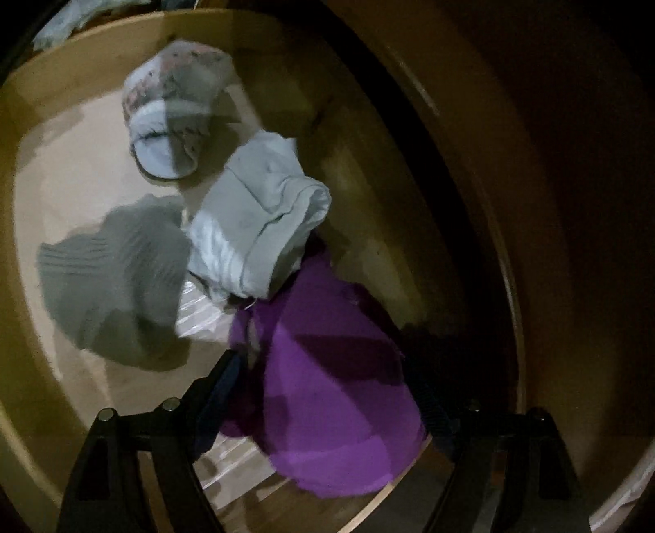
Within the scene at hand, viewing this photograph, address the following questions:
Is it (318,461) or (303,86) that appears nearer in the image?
(318,461)

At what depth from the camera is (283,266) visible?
0.126 meters

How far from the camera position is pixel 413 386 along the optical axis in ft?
0.320

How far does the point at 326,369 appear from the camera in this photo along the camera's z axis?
0.351 ft

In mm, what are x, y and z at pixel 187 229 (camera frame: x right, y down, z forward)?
(-80, -31, 130)

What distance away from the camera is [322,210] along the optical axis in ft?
0.430

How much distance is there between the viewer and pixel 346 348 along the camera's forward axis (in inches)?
4.65

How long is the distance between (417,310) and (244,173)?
0.632ft

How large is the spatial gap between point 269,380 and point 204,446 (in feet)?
0.149

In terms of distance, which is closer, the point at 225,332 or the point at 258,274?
the point at 258,274

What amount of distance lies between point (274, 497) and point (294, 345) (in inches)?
5.33

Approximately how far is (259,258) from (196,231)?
4.2cm

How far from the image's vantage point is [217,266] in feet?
0.407

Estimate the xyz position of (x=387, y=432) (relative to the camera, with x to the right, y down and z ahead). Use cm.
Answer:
(3.1, 7.3, 10.5)

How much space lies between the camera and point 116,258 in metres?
0.092

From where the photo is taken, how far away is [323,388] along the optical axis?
0.341 ft

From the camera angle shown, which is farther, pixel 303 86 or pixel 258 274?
pixel 303 86

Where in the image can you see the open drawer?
(53, 123)
